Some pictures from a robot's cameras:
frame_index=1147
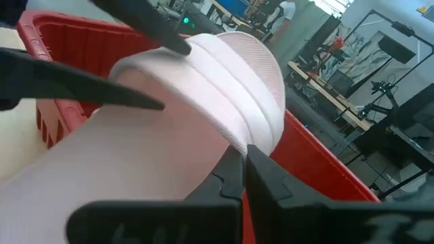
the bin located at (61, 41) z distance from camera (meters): 0.37
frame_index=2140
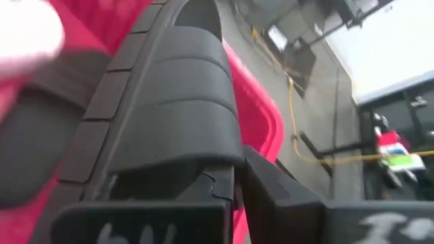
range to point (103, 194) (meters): 0.08
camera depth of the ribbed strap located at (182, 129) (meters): 0.09
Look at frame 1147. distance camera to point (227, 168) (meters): 0.08
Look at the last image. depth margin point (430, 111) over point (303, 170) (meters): 1.34
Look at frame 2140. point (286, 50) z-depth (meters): 3.03
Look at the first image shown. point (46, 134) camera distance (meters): 0.39
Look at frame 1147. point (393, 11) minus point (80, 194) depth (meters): 3.05
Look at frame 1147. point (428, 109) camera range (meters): 2.66
